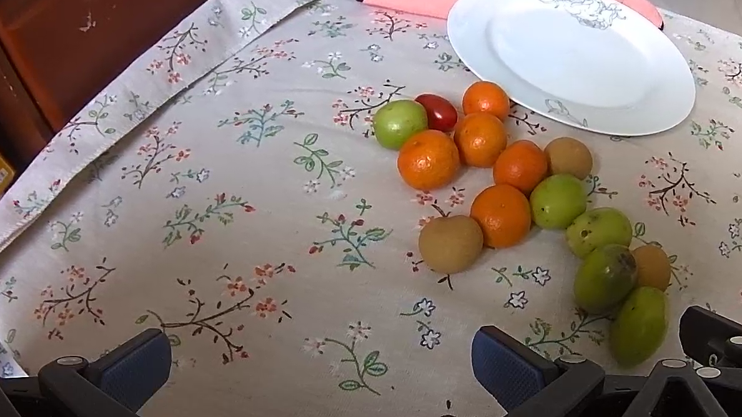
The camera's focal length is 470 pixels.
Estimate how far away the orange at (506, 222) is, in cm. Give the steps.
True size ≈ 3.1 cm
Endpoints: (489, 187), (517, 243)
Size in pixels = √((517 − 489)² + (243 − 187)²) = 63 px
Distance from the camera = focal length × true size / size in pixels = 470 × 3.1 / 63 = 23.1 cm
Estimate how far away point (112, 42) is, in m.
0.327
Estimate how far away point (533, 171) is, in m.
0.225
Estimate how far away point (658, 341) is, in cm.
16.4
